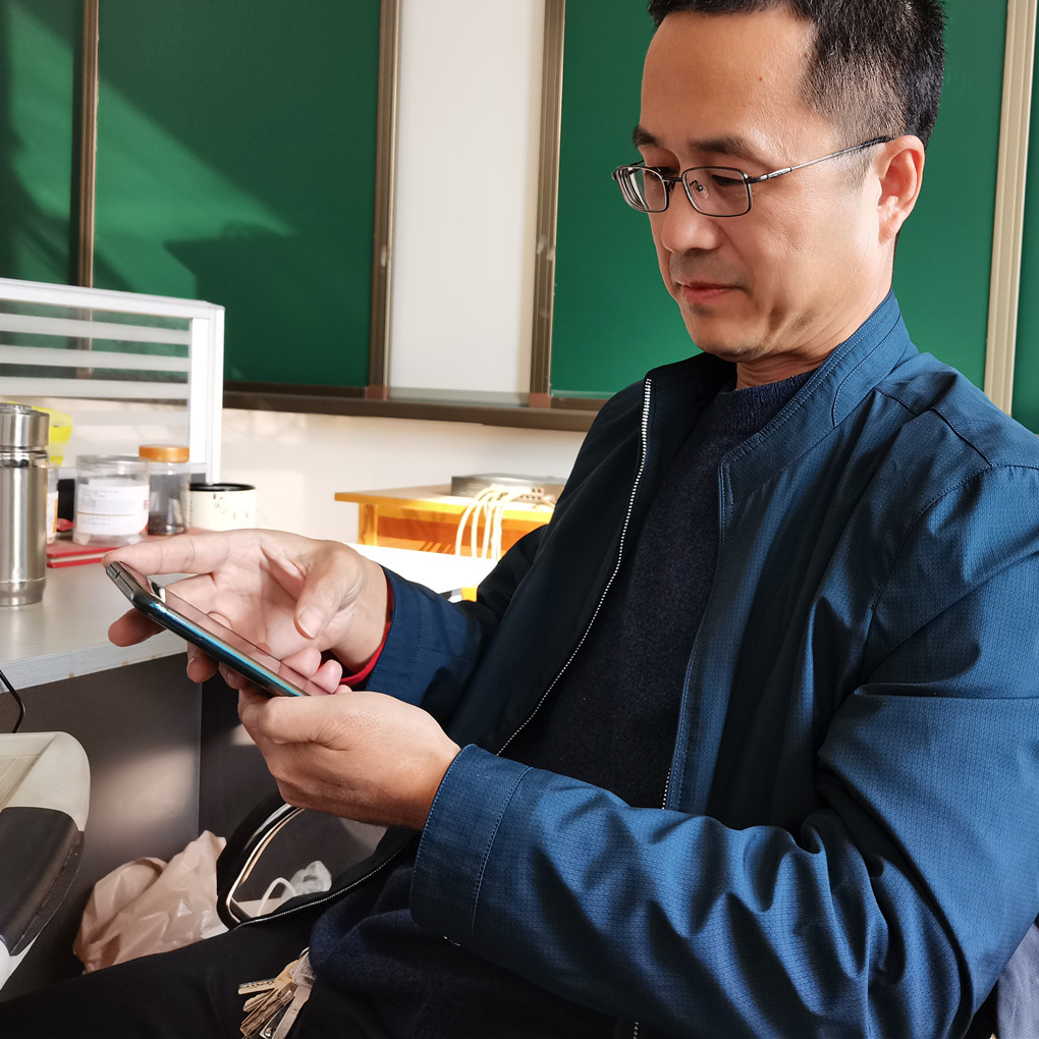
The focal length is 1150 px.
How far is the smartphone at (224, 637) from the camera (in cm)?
62.4
